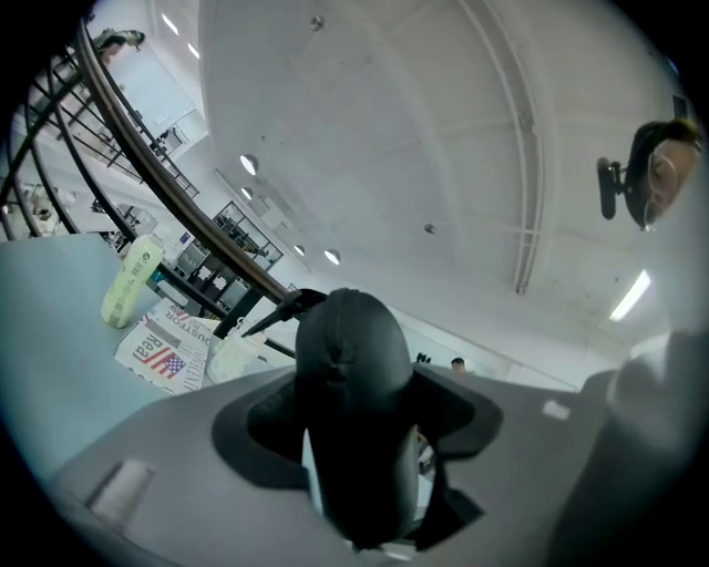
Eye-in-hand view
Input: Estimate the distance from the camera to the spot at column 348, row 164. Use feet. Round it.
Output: 10
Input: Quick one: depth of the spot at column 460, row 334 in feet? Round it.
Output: 9
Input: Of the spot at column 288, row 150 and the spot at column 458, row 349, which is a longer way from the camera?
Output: spot at column 458, row 349
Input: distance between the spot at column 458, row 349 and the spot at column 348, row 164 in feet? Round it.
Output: 18
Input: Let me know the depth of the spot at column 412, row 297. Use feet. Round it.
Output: 13
